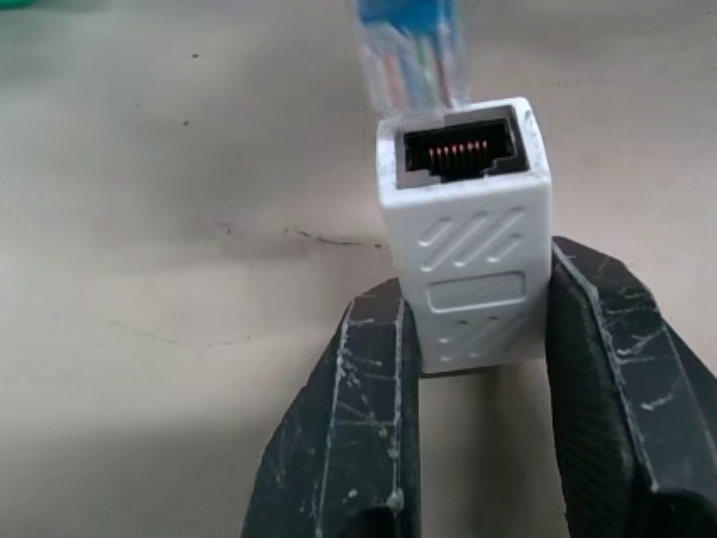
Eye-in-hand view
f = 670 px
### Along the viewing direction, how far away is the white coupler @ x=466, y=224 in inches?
3.1 inches.

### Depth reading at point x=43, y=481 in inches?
3.7 inches.

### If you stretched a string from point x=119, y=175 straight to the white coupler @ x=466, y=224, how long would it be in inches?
3.0 inches.

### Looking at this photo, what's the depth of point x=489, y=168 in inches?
3.2 inches.

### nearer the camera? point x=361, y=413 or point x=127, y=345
Point x=361, y=413.

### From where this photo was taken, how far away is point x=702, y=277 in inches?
3.9 inches.

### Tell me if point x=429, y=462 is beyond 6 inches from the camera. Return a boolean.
False

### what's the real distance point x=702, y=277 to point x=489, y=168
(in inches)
1.7 inches.

